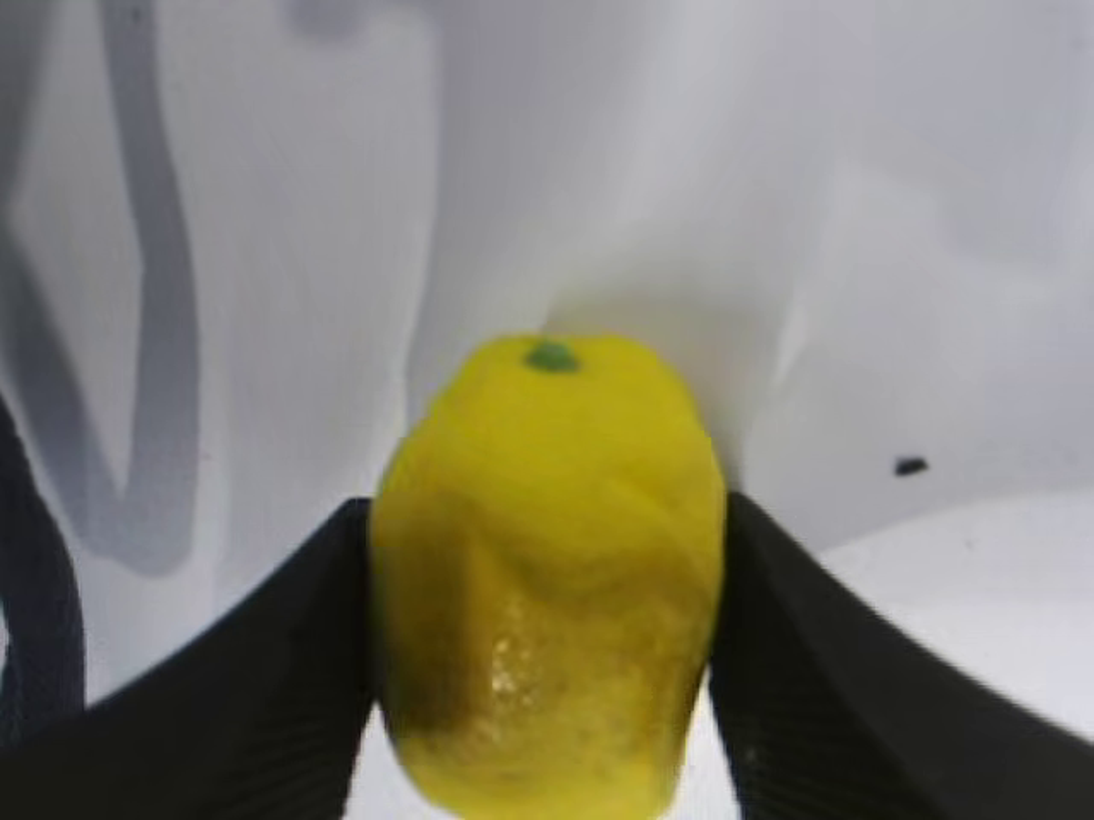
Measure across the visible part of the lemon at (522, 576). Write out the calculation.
Real span ~ 4.3 cm
Edges: (373, 576), (722, 576)
Span in the image = 722 - 373 = 349 px
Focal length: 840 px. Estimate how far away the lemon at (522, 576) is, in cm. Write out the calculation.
Depth = focal length * real span / span in the image = 840 * 4.3 / 349 = 10.3 cm
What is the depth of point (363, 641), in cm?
10.6
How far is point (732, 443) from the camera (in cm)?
12.4
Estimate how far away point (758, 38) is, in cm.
10.3
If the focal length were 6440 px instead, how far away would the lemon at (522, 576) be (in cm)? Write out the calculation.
Depth = focal length * real span / span in the image = 6440 * 4.3 / 349 = 79.3 cm
